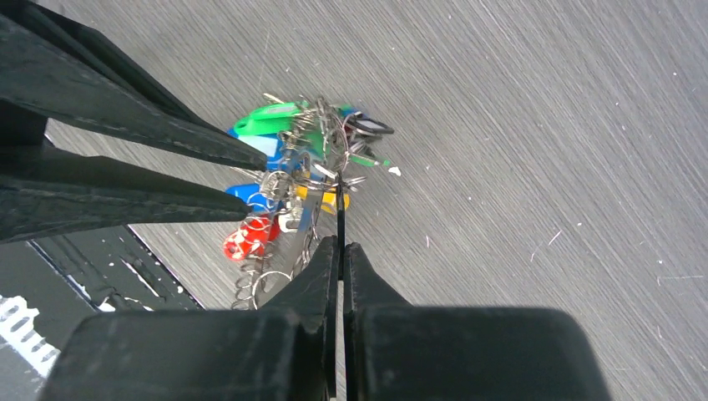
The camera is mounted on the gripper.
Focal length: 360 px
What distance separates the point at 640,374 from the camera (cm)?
About 33.0cm.

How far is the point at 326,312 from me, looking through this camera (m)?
About 0.075m.

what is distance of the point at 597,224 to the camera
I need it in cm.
About 31.6cm.

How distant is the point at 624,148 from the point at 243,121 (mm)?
About 324mm.

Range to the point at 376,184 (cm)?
About 29.6cm.

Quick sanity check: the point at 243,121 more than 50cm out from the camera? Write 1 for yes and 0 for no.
0

